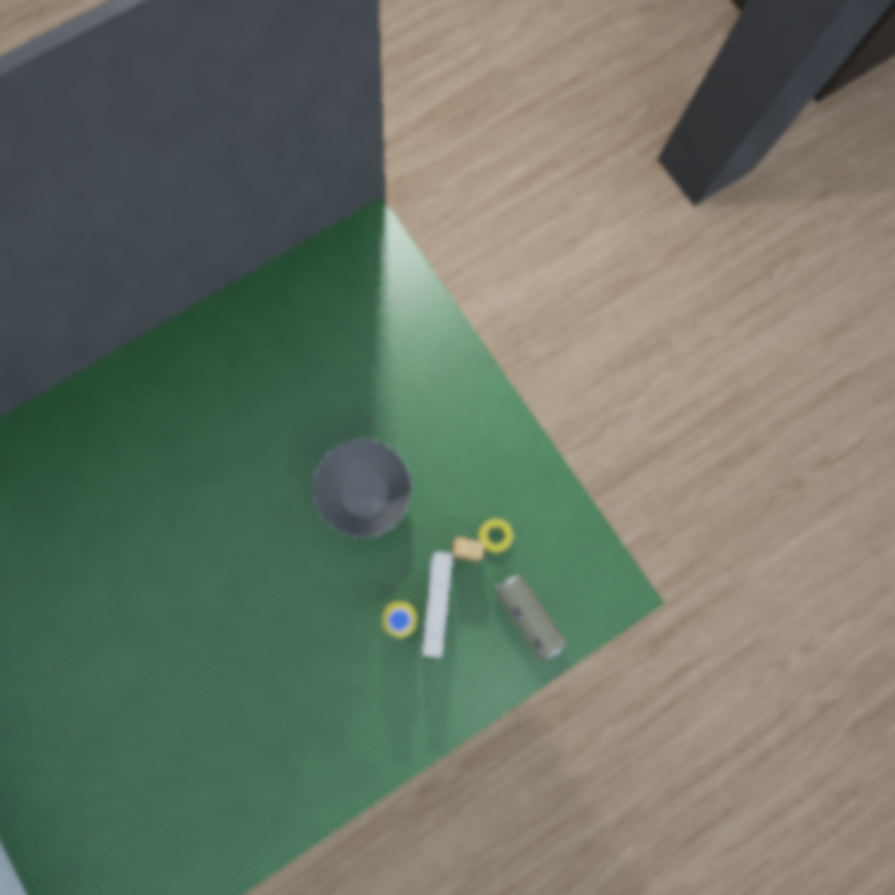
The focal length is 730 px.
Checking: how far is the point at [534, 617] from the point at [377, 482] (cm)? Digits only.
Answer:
33.6
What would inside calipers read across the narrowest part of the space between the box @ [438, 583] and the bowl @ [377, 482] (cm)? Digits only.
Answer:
7.4
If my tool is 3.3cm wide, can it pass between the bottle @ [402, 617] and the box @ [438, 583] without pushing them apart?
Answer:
Nope.
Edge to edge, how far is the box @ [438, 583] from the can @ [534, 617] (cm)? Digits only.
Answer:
7.8
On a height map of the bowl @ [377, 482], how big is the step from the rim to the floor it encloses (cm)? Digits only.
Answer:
7.1
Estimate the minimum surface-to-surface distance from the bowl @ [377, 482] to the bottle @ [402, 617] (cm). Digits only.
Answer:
10.8
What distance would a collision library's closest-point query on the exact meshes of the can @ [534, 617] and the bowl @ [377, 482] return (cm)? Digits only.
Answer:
18.9
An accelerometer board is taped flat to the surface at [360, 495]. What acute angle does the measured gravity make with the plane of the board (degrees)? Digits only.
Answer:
90
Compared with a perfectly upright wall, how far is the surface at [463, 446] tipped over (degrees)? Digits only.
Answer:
90
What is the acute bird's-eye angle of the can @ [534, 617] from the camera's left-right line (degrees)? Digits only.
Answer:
57
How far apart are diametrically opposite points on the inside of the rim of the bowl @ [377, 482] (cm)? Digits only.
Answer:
15.5
